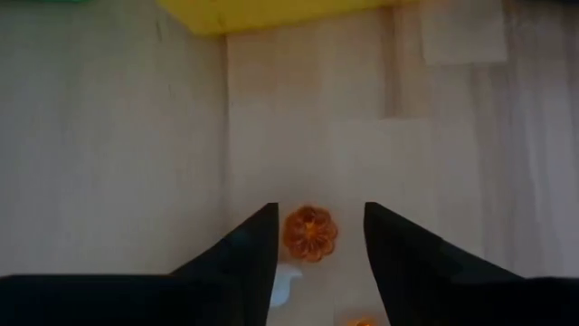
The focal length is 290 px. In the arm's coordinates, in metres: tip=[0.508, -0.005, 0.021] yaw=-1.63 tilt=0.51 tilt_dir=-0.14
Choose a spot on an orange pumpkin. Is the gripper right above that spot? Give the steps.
Orange pumpkin: at (310, 233)
Going straight down, the gripper lands at: (313, 213)
Gap right in the image ≈ -0.002 m
Gap up in the image ≈ -0.008 m
Image right, in the arm's axes = (cos(yaw), sin(yaw)) = (cos(-1.63), sin(-1.63)) = (-0.059, -0.998)
Image up, in the arm's axes = (-sin(yaw), cos(yaw)) = (0.998, -0.059)
Move = gap right × image right + gap up × image up = -0.002 × (-0.059, -0.998) + (-0.008) × (0.998, -0.059) = (-0.008, 0.002) m
Goal = tip + move = (0.508, -0.005) + (-0.008, 0.002) = (0.500, -0.003) m
Distance to move = √((-0.008)² + 0.002²) = 0.008 m
Lined up (within 0.02 m)? 0.008 < 0.02, so yes
